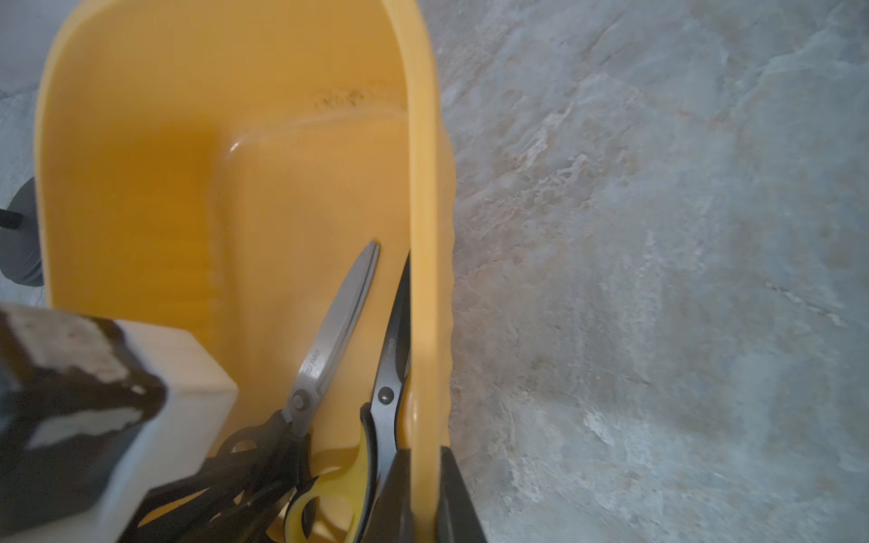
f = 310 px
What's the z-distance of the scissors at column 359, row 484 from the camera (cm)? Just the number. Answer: 14.3
